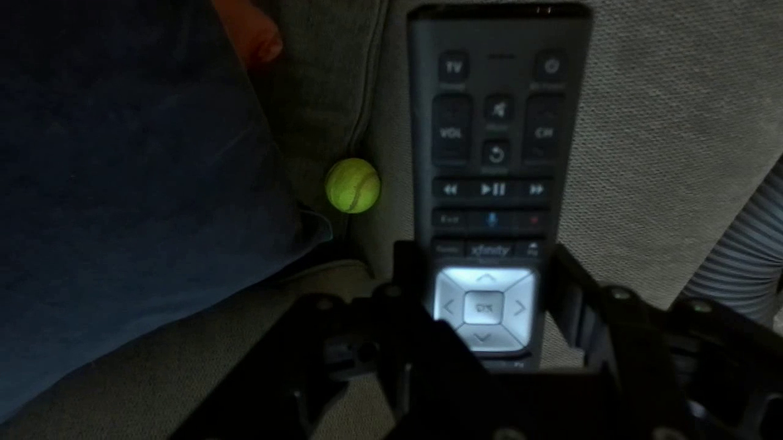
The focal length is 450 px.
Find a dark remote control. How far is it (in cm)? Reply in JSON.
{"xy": [496, 54], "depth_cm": 11.6}
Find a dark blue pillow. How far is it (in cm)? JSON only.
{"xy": [153, 220], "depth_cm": 25.9}
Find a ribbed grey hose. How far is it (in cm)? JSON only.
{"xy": [735, 278], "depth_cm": 62.1}
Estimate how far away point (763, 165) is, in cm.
33.1
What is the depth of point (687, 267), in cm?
38.0
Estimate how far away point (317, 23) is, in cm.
42.4
